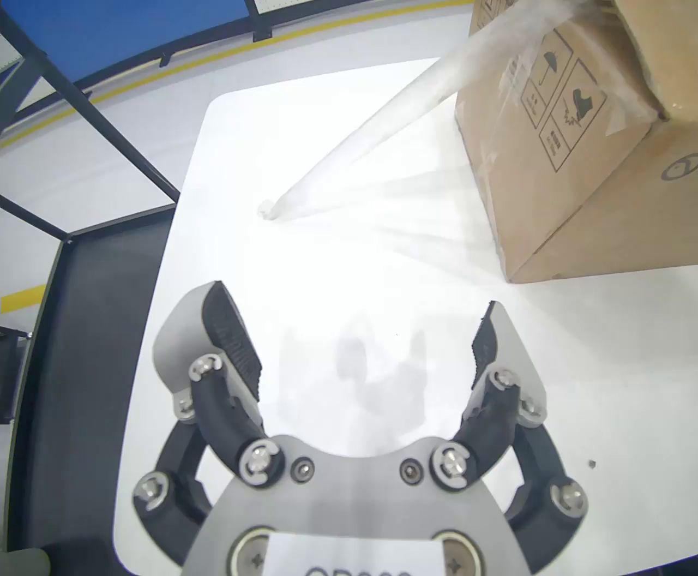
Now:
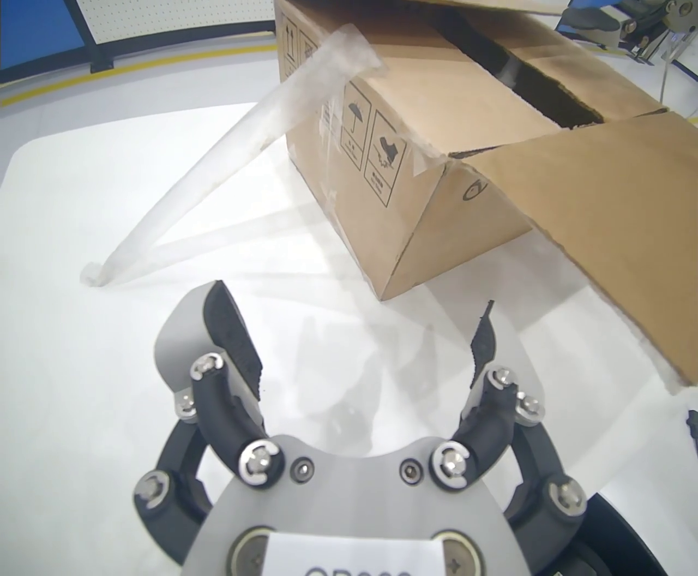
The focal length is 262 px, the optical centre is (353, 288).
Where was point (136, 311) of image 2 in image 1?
[295, 245]
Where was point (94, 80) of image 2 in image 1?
[257, 48]
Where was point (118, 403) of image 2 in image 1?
[274, 314]
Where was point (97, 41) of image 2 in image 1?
[260, 11]
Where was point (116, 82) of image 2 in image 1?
[276, 49]
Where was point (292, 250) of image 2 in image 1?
[436, 213]
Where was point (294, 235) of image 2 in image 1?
[440, 198]
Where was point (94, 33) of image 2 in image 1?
[257, 2]
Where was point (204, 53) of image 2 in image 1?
[355, 18]
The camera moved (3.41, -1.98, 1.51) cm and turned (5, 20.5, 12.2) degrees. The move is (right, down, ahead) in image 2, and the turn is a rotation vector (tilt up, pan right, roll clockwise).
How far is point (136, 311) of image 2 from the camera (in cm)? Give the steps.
Match in image 1: (295, 245)
Lens distortion: too large to triangulate
Depth: about 22.6 cm
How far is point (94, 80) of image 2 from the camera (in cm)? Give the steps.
Match in image 1: (257, 48)
Lens distortion: too large to triangulate
Depth: about 139.6 cm
